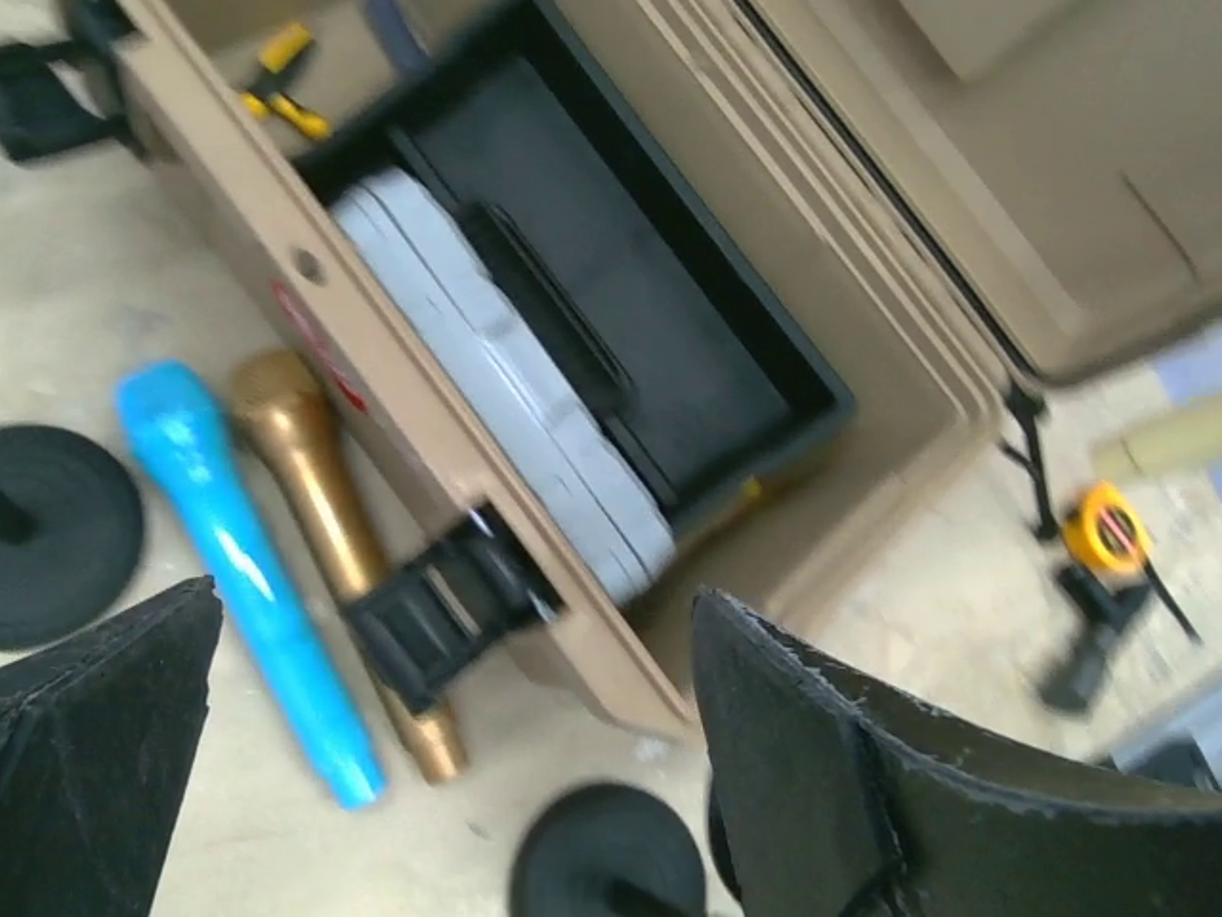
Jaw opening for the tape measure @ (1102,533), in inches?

Somewhere near 2.6 in.

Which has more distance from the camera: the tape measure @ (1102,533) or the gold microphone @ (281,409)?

The farther one is the tape measure.

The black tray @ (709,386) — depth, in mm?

Roughly 456 mm from the viewpoint.

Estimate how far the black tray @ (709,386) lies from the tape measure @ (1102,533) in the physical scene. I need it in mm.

Around 359 mm.

